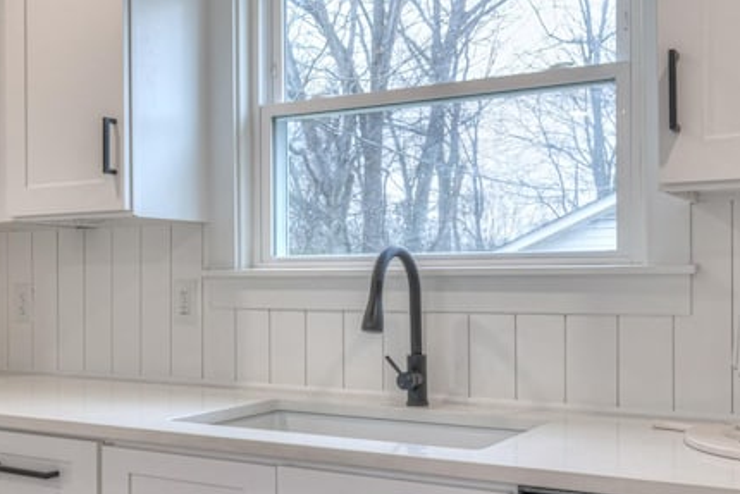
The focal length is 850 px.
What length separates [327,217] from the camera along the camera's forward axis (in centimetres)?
225

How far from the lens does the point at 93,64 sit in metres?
2.11

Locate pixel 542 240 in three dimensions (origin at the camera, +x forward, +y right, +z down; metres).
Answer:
(1.95, 0.40, -0.02)

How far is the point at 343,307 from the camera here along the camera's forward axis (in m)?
2.09

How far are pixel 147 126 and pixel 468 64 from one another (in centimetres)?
81

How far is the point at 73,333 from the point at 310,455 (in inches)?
53.8

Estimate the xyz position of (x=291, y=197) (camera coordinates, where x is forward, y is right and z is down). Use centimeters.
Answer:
(232, -21, -14)

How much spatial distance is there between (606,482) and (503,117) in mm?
1046

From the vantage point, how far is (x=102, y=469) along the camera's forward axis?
168 cm

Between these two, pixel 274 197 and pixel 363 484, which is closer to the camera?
pixel 363 484

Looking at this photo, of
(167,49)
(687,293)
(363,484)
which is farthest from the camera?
(167,49)

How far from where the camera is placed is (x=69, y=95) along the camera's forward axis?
216 centimetres

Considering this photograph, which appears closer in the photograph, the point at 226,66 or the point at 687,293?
the point at 687,293

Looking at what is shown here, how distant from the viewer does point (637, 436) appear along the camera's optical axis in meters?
1.49

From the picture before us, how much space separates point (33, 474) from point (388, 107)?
3.87 feet

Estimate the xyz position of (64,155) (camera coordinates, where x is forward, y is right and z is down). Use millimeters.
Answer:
(2166, -769, -229)

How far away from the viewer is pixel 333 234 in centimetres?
224

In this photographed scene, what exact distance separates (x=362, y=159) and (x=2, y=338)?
4.45 ft

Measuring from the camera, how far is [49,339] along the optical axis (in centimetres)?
260

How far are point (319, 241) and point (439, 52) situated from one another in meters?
0.58

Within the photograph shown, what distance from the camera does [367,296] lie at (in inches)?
81.2

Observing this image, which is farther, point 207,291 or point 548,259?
point 207,291

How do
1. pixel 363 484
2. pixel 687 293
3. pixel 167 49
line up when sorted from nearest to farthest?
pixel 363 484
pixel 687 293
pixel 167 49
